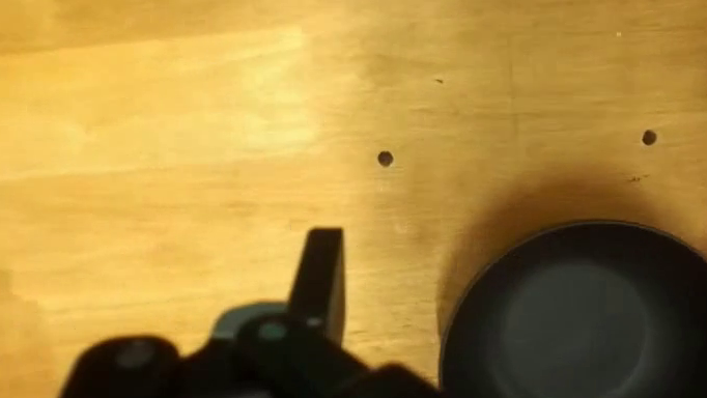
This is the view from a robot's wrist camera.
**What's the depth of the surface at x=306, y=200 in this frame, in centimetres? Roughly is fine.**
48 cm.

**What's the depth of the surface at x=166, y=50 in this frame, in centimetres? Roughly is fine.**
47 cm.

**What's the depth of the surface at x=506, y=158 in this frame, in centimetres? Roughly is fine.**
46 cm.

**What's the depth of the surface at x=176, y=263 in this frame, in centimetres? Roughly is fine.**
49 cm.

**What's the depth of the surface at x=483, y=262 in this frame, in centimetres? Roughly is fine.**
47 cm.

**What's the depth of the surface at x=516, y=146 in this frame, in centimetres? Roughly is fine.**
46 cm.

